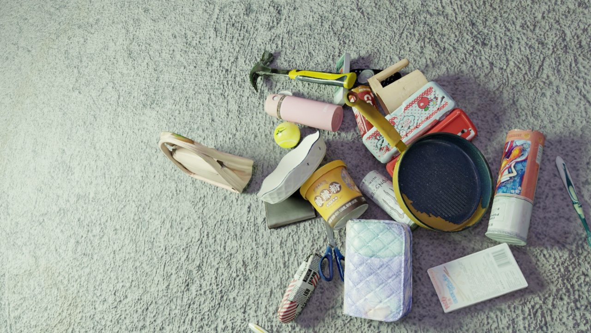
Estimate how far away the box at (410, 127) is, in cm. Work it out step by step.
Opposite edges: (379, 161), (454, 100)
True size across the line of sight ≈ 20.4 cm
Size in the image = √((454 − 379)² + (161 − 100)²) = 97 px
Focal length ≈ 420 px
Distance from the camera = focal length × true size ÷ size in the image = 420 × 20.4 ÷ 97 = 88.3 cm
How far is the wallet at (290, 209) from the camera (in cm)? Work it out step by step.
Opposite edges: (266, 222), (315, 209)
True size across the line of sight ≈ 11.9 cm
Size in the image = √((315 − 266)² + (222 − 209)²) = 51 px
Distance from the camera = focal length × true size ÷ size in the image = 420 × 11.9 ÷ 51 = 98.0 cm
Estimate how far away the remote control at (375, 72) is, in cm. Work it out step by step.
Opposite edges: (356, 78), (401, 76)
True size across the line of sight ≈ 11.1 cm
Size in the image = √((401 − 356)² + (78 − 76)²) = 45 px
Distance from the camera = focal length × true size ÷ size in the image = 420 × 11.1 ÷ 45 = 103.6 cm
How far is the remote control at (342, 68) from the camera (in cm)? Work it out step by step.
Opposite edges: (345, 52), (341, 105)
True size across the line of sight ≈ 13.1 cm
Size in the image = √((345 − 341)² + (105 − 52)²) = 53 px
Distance from the camera = focal length × true size ÷ size in the image = 420 × 13.1 ÷ 53 = 103.8 cm
